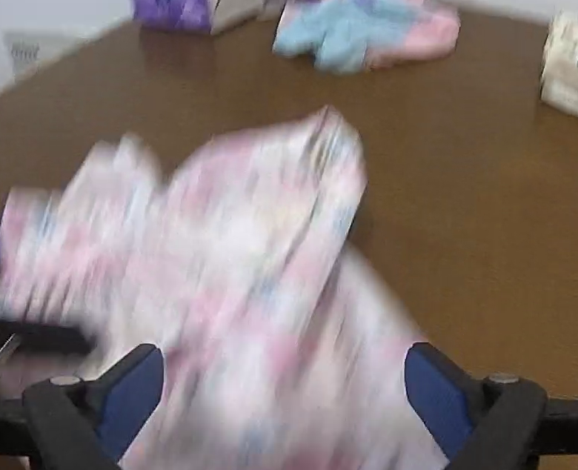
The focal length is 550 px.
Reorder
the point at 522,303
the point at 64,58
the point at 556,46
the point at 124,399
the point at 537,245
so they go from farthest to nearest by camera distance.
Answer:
the point at 64,58 → the point at 556,46 → the point at 537,245 → the point at 522,303 → the point at 124,399

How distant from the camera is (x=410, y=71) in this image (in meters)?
0.49

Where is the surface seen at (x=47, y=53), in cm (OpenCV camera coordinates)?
(-59.9, -44.8, 122.5)

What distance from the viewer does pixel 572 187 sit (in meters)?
0.35

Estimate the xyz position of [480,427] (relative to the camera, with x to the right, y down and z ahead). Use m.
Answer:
(0.029, 0.029, 0.077)

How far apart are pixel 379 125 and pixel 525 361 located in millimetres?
230

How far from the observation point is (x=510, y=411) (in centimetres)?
8.1

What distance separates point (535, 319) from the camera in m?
0.27

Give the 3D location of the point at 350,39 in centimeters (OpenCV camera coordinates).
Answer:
(5.8, -18.1, 48.9)

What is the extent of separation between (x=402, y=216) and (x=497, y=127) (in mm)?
139

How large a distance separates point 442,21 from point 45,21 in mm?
1006

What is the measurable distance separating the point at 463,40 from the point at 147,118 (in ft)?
1.12

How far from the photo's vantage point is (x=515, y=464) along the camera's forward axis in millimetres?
66

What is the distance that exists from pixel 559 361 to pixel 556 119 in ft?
0.82

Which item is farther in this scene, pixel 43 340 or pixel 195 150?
pixel 195 150

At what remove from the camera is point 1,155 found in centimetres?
44.0

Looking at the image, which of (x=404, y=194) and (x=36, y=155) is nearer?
(x=404, y=194)

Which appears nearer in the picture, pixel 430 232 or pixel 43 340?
pixel 43 340

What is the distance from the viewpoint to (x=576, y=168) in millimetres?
365

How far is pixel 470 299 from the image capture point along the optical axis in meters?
0.28

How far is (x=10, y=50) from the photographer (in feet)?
4.30

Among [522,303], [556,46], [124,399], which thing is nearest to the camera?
[124,399]

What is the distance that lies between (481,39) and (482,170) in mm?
256
